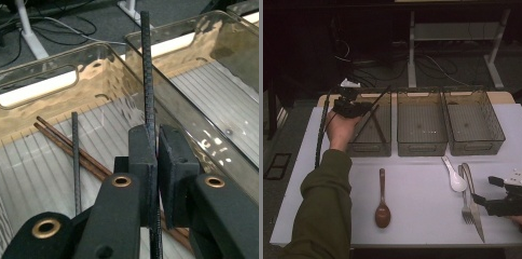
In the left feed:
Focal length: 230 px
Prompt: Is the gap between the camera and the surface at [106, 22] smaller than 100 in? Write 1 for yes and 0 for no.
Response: 1

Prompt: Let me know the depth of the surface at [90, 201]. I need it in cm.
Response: 21.8 cm

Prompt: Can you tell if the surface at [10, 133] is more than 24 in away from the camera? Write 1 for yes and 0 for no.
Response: 0

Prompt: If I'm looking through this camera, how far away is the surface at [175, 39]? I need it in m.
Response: 0.300 m

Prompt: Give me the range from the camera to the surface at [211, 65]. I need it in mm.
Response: 353 mm

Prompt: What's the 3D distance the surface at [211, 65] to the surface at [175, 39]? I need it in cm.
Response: 8.7 cm

